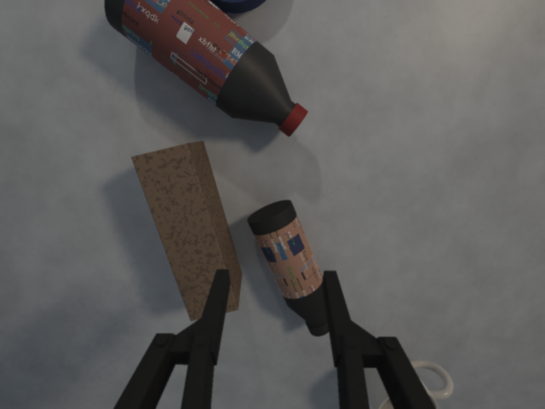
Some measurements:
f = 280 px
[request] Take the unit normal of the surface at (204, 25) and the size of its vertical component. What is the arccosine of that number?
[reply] approx. 20 deg
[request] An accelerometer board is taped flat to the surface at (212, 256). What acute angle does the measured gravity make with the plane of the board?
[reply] approx. 90 deg
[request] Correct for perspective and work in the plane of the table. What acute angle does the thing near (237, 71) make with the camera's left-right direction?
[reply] approx. 37 deg
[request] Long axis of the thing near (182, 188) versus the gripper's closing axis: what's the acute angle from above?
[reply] approx. 77 deg
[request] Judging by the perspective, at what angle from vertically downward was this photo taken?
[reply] approx. 15 deg
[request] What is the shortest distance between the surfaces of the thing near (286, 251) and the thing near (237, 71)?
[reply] approx. 67 mm
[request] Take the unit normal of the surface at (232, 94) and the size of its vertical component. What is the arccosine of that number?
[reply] approx. 31 deg
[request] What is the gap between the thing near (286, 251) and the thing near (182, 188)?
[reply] approx. 26 mm
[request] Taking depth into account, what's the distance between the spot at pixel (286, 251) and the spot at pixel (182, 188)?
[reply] approx. 118 mm
